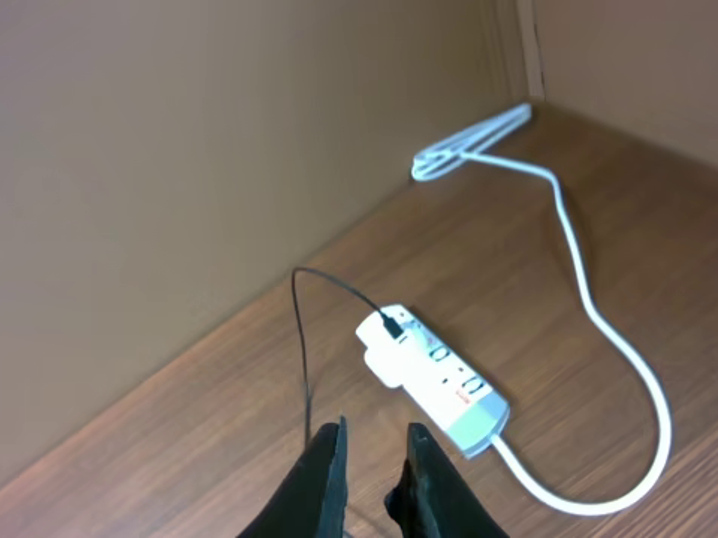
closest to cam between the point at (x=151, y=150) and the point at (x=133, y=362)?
point at (x=151, y=150)

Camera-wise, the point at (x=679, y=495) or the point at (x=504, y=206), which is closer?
point at (x=679, y=495)

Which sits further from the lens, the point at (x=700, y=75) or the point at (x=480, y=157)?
point at (x=480, y=157)

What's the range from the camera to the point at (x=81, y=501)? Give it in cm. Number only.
63.4

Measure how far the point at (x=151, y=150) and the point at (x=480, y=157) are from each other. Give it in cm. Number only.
45.0

